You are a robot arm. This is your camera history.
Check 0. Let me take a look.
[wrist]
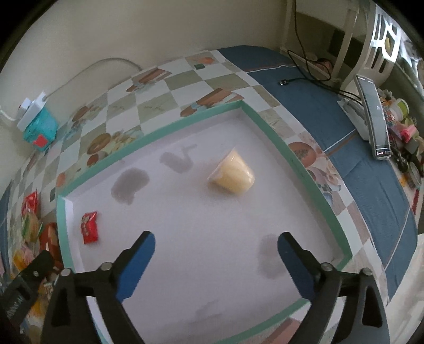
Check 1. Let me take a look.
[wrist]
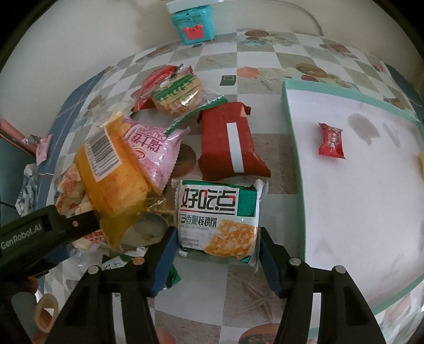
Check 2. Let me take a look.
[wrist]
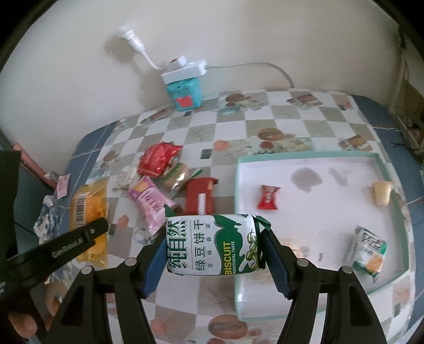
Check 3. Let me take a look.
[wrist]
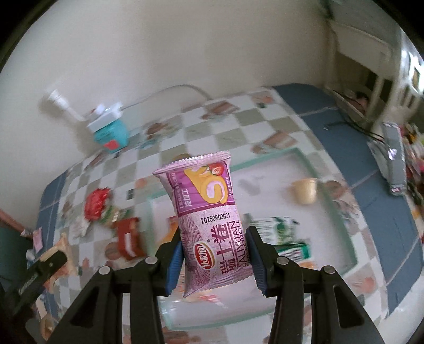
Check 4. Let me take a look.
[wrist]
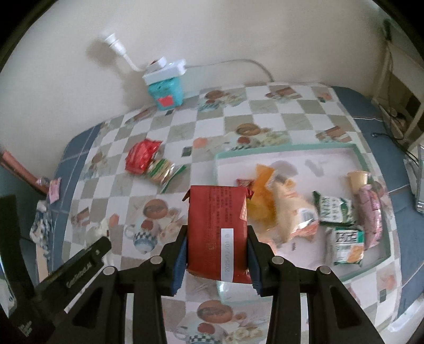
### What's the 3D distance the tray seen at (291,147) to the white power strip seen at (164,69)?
about 34.0 cm

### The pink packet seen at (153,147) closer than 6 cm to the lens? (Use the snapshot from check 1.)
no

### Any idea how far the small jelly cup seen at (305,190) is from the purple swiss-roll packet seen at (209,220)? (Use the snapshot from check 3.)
about 18.6 cm

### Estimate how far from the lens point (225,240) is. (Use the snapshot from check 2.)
about 9.5 cm

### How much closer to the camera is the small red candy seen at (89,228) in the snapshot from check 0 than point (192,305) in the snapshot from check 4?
4.9 cm

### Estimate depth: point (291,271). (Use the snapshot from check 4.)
about 6.4 cm

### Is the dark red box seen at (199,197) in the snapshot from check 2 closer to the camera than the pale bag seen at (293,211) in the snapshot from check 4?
no

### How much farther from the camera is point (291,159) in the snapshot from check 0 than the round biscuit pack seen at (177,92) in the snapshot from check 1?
2.6 cm

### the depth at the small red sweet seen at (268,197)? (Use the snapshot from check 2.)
about 21.8 cm

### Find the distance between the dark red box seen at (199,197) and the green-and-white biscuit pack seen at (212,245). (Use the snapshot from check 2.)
about 14.1 cm

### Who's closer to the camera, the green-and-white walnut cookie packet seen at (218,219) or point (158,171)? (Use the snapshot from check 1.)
the green-and-white walnut cookie packet seen at (218,219)

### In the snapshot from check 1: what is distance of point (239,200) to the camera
about 10.4 cm

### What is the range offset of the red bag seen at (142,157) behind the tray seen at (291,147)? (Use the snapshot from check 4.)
about 4.1 cm

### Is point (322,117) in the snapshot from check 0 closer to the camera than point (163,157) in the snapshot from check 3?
yes

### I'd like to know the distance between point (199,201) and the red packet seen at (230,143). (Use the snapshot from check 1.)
about 5.1 cm

